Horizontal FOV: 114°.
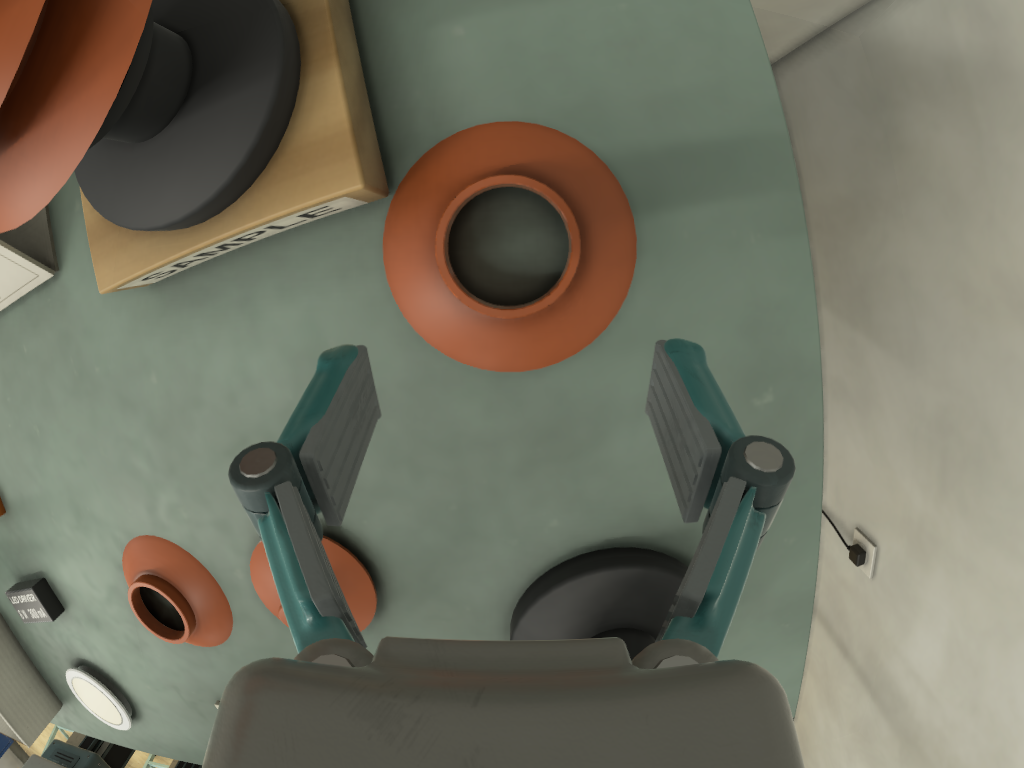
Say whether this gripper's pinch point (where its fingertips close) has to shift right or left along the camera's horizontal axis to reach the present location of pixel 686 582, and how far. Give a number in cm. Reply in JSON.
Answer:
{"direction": "right", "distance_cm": 2.8}

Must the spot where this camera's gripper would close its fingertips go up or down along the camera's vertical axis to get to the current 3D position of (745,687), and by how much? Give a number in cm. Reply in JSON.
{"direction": "down", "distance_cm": 3.2}

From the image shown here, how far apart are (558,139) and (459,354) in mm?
108

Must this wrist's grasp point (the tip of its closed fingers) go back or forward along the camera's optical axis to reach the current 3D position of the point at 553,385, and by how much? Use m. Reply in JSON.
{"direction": "forward", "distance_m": 0.104}

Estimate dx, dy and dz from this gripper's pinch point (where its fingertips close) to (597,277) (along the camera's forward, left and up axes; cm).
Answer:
(8.1, -3.7, 4.9)

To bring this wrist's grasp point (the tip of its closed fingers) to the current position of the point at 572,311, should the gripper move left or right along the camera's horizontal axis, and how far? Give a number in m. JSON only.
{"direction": "right", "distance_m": 0.027}

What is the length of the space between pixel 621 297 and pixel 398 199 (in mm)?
110

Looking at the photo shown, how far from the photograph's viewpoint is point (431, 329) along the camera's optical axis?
231 millimetres

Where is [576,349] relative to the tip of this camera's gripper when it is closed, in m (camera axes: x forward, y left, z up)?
(0.098, -0.030, 0.018)

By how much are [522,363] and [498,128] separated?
0.353ft

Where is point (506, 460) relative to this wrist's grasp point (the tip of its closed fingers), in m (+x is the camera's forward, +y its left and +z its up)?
(0.114, 0.003, -0.035)

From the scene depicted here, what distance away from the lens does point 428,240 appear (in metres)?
0.211

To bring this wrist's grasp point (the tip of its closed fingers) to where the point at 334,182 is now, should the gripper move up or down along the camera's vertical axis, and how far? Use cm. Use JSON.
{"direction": "up", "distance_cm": 8.0}

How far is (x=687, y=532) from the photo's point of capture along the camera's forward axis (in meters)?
0.261

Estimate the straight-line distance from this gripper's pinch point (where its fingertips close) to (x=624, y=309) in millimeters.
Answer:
113

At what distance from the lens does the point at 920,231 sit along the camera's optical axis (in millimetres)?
558

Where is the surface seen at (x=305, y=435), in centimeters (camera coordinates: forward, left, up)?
(10.7, 4.5, -1.1)

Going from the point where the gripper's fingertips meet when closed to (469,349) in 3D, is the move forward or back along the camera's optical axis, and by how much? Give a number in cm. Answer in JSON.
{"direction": "forward", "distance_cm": 9.6}

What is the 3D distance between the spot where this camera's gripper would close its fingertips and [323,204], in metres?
0.116

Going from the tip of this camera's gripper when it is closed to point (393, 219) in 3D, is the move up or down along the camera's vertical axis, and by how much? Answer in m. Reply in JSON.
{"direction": "up", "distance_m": 0.076}
